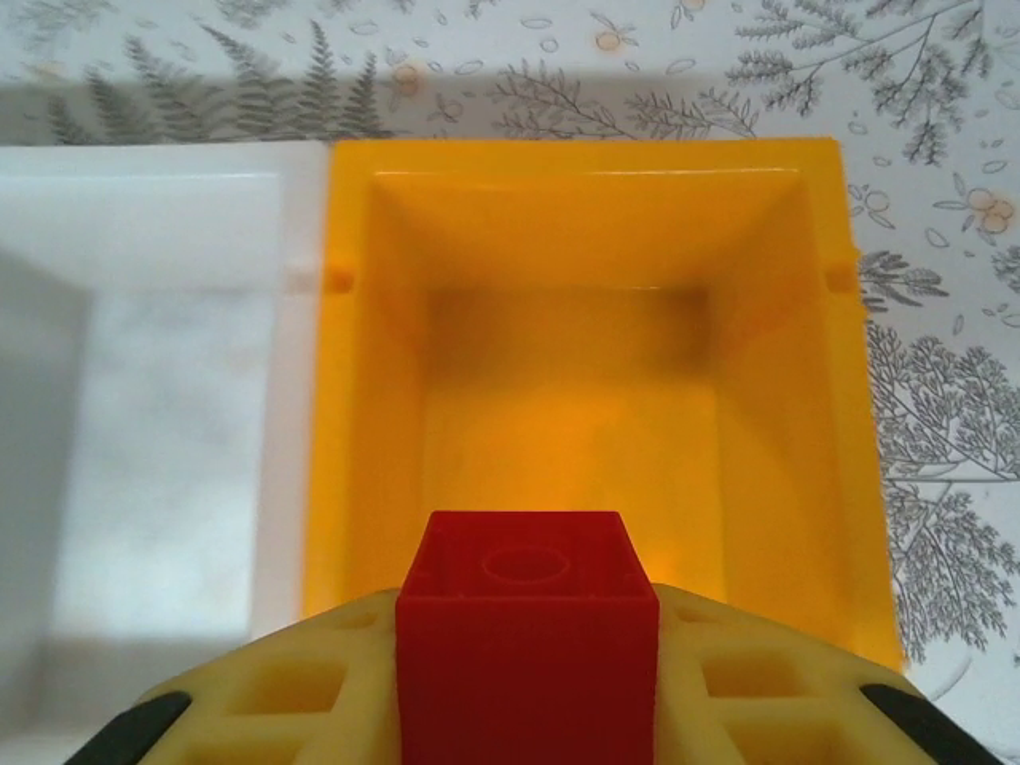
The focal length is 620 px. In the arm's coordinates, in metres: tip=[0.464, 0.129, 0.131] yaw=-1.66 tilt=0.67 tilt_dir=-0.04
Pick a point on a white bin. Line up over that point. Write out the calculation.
White bin: at (160, 415)
Spot straight below the gripper: (522, 619)
Offset right in the image: about -0.127 m
Offset up in the image: about 0.053 m
Image right, in the arm's axes = (cos(yaw), sin(yaw)) = (cos(-1.66), sin(-1.66)) = (-0.089, -0.996)
Image up, in the arm's axes = (-sin(yaw), cos(yaw)) = (0.996, -0.089)
Move = offset right * image right + offset up * image up = -0.127 * (-0.089, -0.996) + 0.053 * (0.996, -0.089) = (0.064, 0.122) m
New position = tip + move = (0.464, 0.129) + (0.064, 0.122) = (0.528, 0.251) m
Distance to move = sqrt(0.064^2 + 0.122^2) = 0.138 m
Lined up to begin with (within 0.02 m)? 0.138 >= 0.02, so no
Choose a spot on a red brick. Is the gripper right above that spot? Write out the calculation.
Red brick: at (526, 614)
Spot straight below the gripper: (522, 619)
Offset right in the image: about 0.002 m
Offset up in the image: about 0.005 m
Image right, in the arm's axes = (cos(yaw), sin(yaw)) = (cos(-1.66), sin(-1.66)) = (-0.089, -0.996)
Image up, in the arm's axes = (-sin(yaw), cos(yaw)) = (0.996, -0.089)
Move = offset right * image right + offset up * image up = 0.002 * (-0.089, -0.996) + 0.005 * (0.996, -0.089) = (0.005, -0.002) m
New position = tip + move = (0.464, 0.129) + (0.005, -0.002) = (0.469, 0.127) m
Distance to move = sqrt(0.005^2 + (-0.002)^2) = 0.005 m
Lined up (within 0.02 m)? 0.005 < 0.02, so yes
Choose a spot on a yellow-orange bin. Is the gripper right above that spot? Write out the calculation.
Yellow-orange bin: at (359, 399)
Spot straight below the gripper: (522, 619)
Offset right in the image: about -0.037 m
Offset up in the image: about 0.041 m
Image right, in the arm's axes = (cos(yaw), sin(yaw)) = (cos(-1.66), sin(-1.66)) = (-0.089, -0.996)
Image up, in the arm's axes = (-sin(yaw), cos(yaw)) = (0.996, -0.089)
Move = offset right * image right + offset up * image up = -0.037 * (-0.089, -0.996) + 0.041 * (0.996, -0.089) = (0.044, 0.033) m
New position = tip + move = (0.464, 0.129) + (0.044, 0.033) = (0.508, 0.162) m
Distance to move = sqrt(0.044^2 + 0.033^2) = 0.055 m
Lined up (within 0.02 m)? 0.055 >= 0.02, so no
